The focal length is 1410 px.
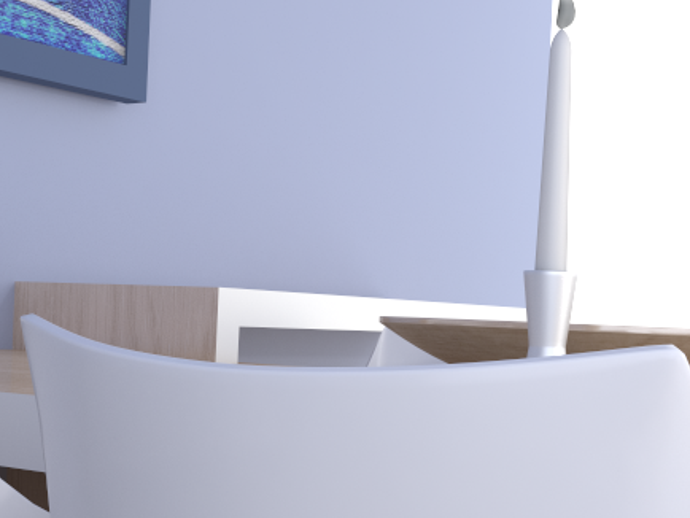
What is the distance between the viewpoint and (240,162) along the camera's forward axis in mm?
3047

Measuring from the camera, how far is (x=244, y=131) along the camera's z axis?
3056mm

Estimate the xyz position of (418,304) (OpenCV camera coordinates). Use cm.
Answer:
(14, 9, 277)

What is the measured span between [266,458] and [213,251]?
2.25 metres

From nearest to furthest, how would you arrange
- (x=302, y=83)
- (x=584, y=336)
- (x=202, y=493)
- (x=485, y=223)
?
(x=202, y=493) < (x=584, y=336) < (x=302, y=83) < (x=485, y=223)

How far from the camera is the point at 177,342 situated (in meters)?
2.27

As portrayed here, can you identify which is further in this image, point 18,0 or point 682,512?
point 18,0

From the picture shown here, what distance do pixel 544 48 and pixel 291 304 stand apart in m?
2.15

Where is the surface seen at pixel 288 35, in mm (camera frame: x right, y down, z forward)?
(-129, -500, 3193)

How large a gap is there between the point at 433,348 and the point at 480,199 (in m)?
2.61

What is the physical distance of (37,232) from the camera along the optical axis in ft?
8.30

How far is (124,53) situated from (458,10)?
146 cm

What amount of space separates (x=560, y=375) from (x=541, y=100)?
3.70m

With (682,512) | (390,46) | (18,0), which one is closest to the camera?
(682,512)

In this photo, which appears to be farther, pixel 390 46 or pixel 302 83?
pixel 390 46

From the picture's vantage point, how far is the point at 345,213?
3.40 meters

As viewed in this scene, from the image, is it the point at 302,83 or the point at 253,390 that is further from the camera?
the point at 302,83

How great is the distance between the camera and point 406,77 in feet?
11.9

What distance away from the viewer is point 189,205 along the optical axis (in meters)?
2.90

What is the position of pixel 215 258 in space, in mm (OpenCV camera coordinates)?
(-275, -2, 2975)

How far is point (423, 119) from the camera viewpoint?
3.71m

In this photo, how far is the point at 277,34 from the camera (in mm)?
3156

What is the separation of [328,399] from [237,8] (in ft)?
7.90
